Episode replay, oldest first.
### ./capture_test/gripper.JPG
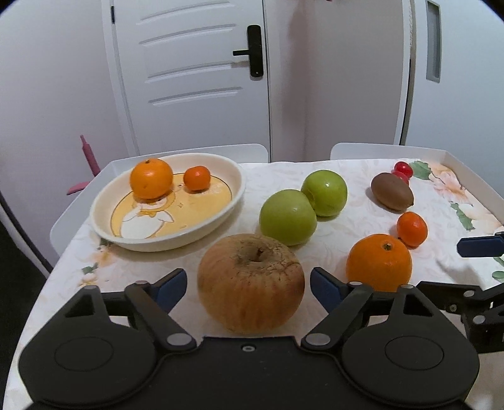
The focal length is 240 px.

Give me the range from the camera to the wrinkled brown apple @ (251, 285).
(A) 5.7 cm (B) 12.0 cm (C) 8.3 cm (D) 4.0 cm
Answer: (B) 12.0 cm
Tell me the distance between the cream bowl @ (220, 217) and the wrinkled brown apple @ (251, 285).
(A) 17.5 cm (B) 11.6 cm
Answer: (B) 11.6 cm
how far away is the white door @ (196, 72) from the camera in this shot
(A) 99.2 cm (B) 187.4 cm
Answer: (A) 99.2 cm
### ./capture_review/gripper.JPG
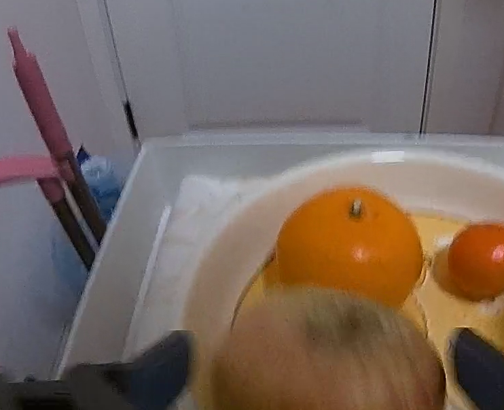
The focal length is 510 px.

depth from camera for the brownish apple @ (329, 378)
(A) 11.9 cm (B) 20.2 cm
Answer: (A) 11.9 cm
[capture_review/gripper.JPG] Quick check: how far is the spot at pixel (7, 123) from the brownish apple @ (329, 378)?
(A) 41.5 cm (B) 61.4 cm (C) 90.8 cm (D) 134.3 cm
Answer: (C) 90.8 cm
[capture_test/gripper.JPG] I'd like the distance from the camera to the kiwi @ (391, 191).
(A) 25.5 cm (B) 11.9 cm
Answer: (A) 25.5 cm
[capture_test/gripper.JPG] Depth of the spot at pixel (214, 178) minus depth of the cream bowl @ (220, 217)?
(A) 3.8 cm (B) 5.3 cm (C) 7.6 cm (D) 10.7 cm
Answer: (D) 10.7 cm
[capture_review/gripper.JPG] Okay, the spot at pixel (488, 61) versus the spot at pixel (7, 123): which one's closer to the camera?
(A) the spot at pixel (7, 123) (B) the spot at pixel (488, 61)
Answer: (A) the spot at pixel (7, 123)
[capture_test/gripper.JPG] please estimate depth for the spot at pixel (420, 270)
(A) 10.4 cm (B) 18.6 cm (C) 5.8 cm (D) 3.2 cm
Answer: (B) 18.6 cm
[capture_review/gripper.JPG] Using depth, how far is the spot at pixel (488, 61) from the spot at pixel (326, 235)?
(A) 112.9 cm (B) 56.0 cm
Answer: (A) 112.9 cm
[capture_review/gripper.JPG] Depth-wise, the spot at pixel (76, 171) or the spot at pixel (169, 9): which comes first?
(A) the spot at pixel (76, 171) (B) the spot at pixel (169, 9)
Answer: (A) the spot at pixel (76, 171)
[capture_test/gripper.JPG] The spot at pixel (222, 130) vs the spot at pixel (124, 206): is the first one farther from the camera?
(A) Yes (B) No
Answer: (A) Yes
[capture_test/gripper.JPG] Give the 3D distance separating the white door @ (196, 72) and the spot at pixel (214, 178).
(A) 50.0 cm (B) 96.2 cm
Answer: (B) 96.2 cm
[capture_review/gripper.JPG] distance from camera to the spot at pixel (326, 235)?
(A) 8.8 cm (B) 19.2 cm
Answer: (B) 19.2 cm
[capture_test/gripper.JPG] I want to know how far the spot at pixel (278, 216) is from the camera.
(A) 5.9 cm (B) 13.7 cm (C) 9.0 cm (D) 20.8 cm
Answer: (D) 20.8 cm
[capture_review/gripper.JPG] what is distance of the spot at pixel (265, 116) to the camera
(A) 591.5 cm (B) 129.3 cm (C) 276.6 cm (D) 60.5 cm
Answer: (B) 129.3 cm
